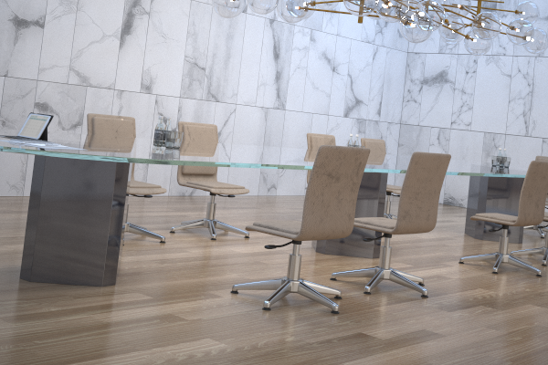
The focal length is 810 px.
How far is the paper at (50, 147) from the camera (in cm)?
438.5
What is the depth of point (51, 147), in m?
4.38
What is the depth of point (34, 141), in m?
4.51
